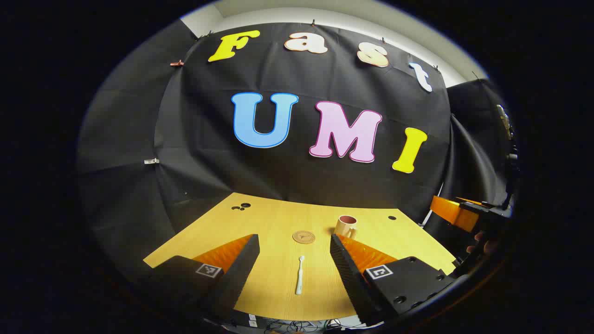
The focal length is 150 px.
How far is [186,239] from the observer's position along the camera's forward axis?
1.163ft

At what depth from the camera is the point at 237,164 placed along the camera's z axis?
0.764 m

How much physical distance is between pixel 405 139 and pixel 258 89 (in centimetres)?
84.9

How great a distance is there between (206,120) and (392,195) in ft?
3.917

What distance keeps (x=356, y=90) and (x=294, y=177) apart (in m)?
0.623

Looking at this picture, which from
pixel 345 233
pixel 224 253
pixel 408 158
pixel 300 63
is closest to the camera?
pixel 224 253

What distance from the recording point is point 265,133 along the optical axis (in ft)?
2.263

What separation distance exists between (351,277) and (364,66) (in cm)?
94.5

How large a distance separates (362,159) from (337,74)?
0.525m

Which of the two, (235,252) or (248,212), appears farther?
(248,212)

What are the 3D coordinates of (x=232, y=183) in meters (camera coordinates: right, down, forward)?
(-0.370, 0.081, 0.796)

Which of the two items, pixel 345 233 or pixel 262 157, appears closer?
pixel 345 233

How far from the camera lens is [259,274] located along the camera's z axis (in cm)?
30.6

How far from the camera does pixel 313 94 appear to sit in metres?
0.627

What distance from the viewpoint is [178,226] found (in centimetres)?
61.4

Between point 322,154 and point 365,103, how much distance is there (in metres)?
0.386

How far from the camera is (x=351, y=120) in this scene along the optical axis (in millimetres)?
664

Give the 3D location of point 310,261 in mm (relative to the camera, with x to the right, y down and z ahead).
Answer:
(44, 324, 388)

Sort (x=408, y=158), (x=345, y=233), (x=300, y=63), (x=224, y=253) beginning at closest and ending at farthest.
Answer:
1. (x=224, y=253)
2. (x=345, y=233)
3. (x=300, y=63)
4. (x=408, y=158)

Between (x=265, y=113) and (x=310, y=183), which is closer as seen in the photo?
(x=265, y=113)

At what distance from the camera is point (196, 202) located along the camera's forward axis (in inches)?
27.88

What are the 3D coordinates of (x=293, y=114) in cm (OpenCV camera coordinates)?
(-1.7, -30.6, 66.7)

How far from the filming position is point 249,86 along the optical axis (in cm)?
60.3
